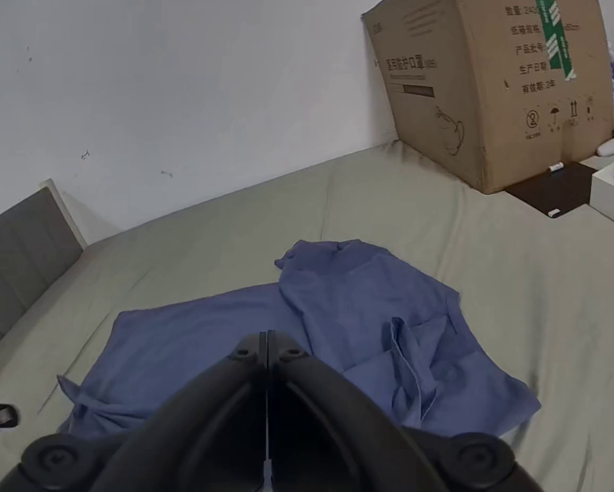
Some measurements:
What distance is the spot at pixel column 399, row 48 from the camera at?
a) 2208 millimeters b) 436 millimeters c) 749 millimeters d) 1286 millimeters
c)
How long would a straight line from the spot at pixel column 399, row 48 to the spot at pixel column 487, row 129 be?
a) 416 millimeters b) 879 millimeters
a)
Could you check which is nearer to the camera, the spot at pixel column 448, row 23 or the spot at pixel column 344, row 412?
a) the spot at pixel column 448, row 23 b) the spot at pixel column 344, row 412
b)
Please report the distance between the lens and the spot at pixel column 395, row 344.
a) 169 millimeters b) 369 millimeters
b)
How far does the camera sit from the spot at pixel column 487, row 129?
a) 336 millimeters b) 532 millimeters c) 135 millimeters d) 213 millimeters
b)
